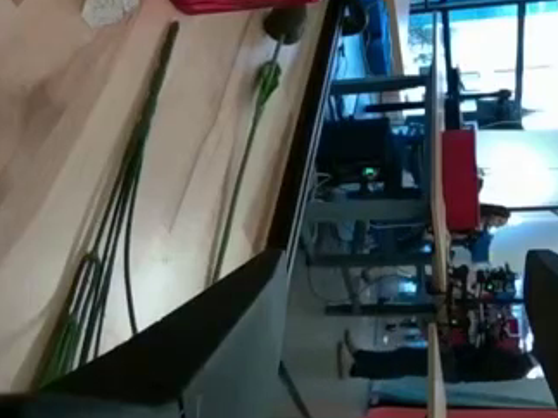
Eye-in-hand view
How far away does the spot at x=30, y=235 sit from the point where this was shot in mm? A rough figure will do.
235 millimetres
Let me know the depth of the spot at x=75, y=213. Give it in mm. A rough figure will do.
260 millimetres
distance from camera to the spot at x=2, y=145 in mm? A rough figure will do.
223 millimetres
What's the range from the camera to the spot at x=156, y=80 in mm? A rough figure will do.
319 millimetres
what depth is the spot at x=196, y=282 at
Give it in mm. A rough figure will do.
362 millimetres
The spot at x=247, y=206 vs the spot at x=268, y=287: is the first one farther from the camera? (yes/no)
yes
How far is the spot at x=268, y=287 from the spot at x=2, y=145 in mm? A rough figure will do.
171 millimetres
